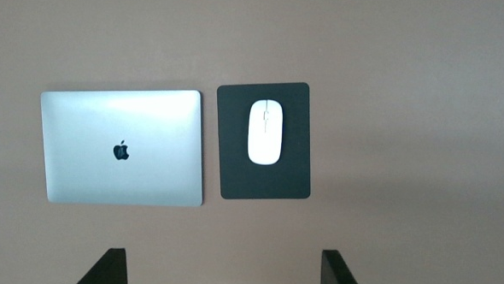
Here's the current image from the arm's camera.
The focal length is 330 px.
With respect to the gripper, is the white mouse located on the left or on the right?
right
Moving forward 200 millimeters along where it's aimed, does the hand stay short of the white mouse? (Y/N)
Y
